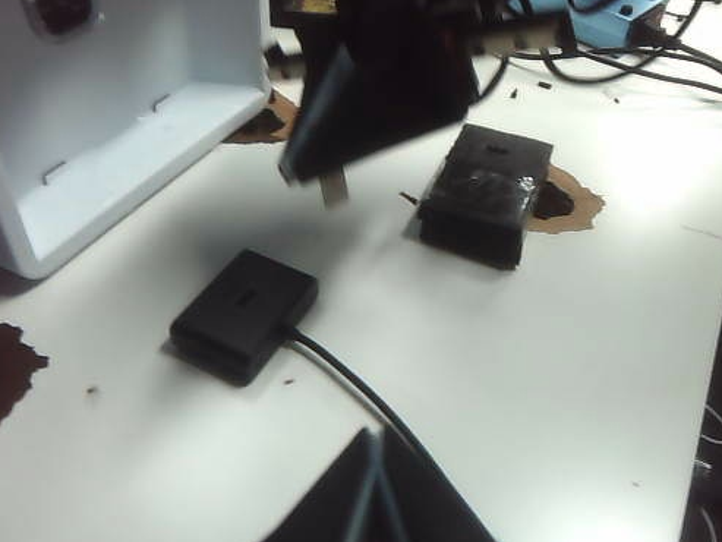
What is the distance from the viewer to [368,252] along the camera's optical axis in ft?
1.398

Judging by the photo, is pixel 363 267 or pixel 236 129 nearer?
pixel 363 267

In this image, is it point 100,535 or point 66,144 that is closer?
point 100,535

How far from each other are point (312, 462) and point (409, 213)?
19.9 centimetres

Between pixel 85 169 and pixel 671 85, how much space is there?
502mm

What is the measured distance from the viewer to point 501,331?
0.386m

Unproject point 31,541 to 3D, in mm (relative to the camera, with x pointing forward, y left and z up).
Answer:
(290, 142, -117)

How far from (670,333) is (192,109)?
0.359 metres

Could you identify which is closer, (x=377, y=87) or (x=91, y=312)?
(x=377, y=87)

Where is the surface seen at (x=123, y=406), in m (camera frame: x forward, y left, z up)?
(0.337, 0.119, -0.068)

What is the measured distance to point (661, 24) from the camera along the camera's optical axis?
0.684m

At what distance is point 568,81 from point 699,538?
2.656ft

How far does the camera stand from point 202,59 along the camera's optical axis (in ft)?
1.654

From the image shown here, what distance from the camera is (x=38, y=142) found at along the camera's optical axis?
406mm

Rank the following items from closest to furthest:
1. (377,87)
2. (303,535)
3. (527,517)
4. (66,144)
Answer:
(303,535)
(377,87)
(527,517)
(66,144)

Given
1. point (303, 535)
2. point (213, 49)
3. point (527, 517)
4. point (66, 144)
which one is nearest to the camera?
point (303, 535)

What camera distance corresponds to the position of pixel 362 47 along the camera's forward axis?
27.6 cm

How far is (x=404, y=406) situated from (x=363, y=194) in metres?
0.176

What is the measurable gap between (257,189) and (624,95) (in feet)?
1.131

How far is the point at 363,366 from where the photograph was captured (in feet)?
1.186

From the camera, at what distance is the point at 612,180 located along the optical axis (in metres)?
0.499

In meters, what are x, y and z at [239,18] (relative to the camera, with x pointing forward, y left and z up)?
(0.482, 0.087, 0.180)

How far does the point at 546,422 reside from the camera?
344 millimetres
